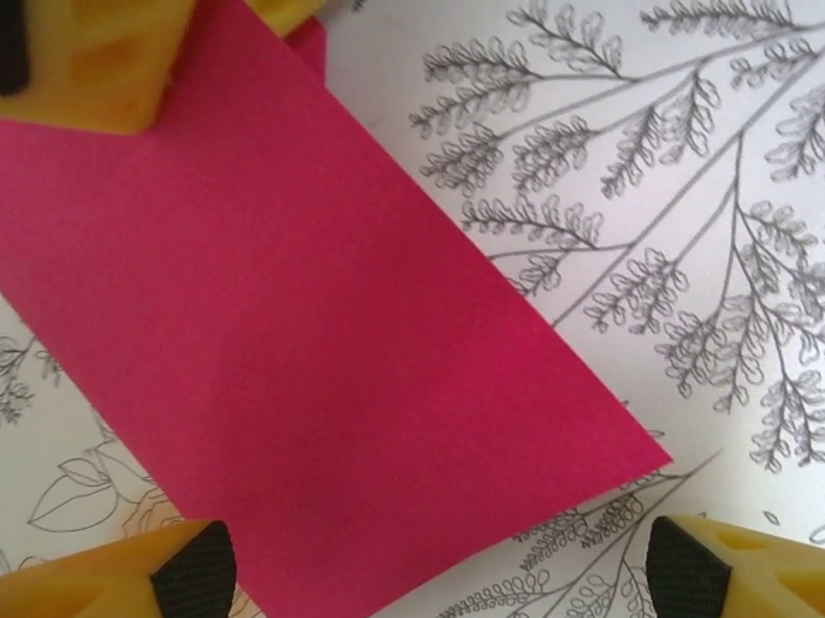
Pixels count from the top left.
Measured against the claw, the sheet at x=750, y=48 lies right.
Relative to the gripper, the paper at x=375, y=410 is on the left.
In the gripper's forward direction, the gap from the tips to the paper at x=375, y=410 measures 2 cm.
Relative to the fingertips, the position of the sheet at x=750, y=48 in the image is higher.
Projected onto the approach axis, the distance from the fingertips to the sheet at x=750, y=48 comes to 4 cm.
